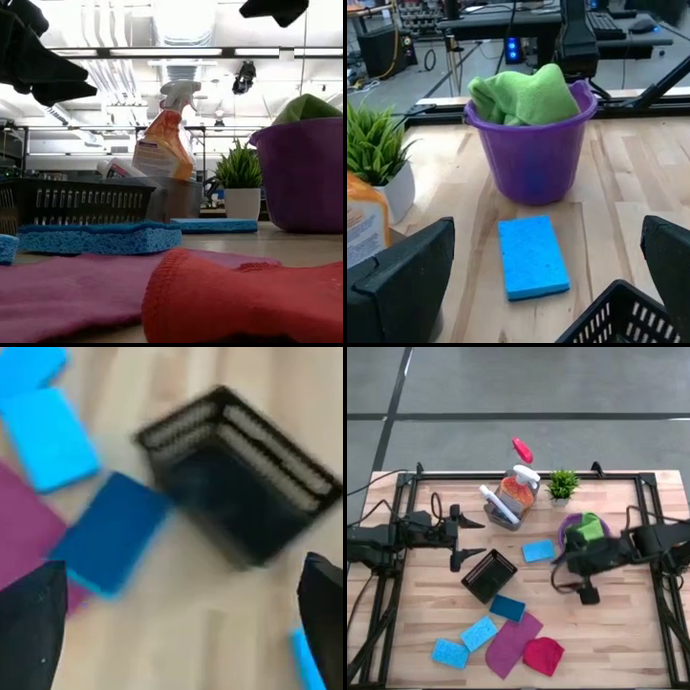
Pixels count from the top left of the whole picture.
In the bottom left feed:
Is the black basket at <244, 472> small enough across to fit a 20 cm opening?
Yes.

